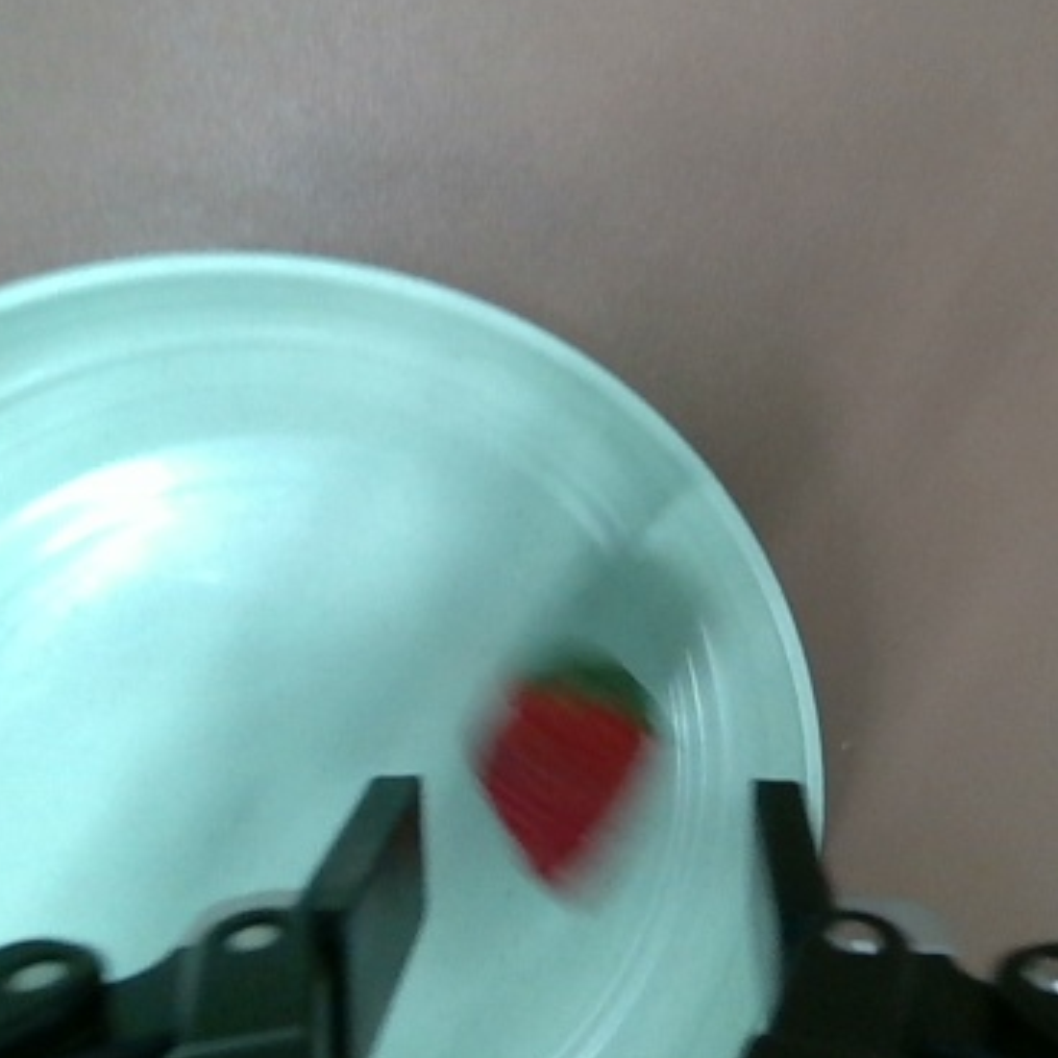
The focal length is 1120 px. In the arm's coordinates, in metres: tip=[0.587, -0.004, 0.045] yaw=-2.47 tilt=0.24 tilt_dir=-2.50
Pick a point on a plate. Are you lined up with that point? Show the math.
Plate: at (136, 554)
Going straight down, the gripper lands at: (550, 749)
Gap right in the picture ≈ -0.069 m
Gap up in the picture ≈ 0.037 m
Picture right, in the arm's axes = (cos(yaw), sin(yaw)) = (cos(-2.47), sin(-2.47)) = (-0.783, -0.622)
Picture up, in the arm's axes = (-sin(yaw), cos(yaw)) = (0.622, -0.783)
Move = gap right × picture right + gap up × picture up = -0.069 × (-0.783, -0.622) + 0.037 × (0.622, -0.783) = (0.077, 0.014) m
Target = tip + move = (0.587, -0.004) + (0.077, 0.014) = (0.664, 0.010) m
Length of the move = √(0.077² + 0.014²) = 0.078 m
Lined up (within 0.02 m)? 0.078 ≥ 0.02, so no
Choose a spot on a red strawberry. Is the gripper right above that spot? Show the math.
Red strawberry: at (572, 736)
Going straight down, the gripper lands at: (550, 749)
Gap right in the picture ≈ 0.004 m
Gap up in the picture ≈ 0.002 m
Picture right, in the arm's axes = (cos(yaw), sin(yaw)) = (cos(-2.47), sin(-2.47)) = (-0.783, -0.622)
Picture up, in the arm's axes = (-sin(yaw), cos(yaw)) = (0.622, -0.783)
Move = gap right × picture right + gap up × picture up = 0.004 × (-0.783, -0.622) + 0.002 × (0.622, -0.783) = (-0.002, -0.004) m
Target = tip + move = (0.587, -0.004) + (-0.002, -0.004) = (0.585, -0.008) m
Length of the move = √((-0.002)² + (-0.004)²) = 0.004 m
Lined up (within 0.02 m)? 0.004 < 0.02, so yes
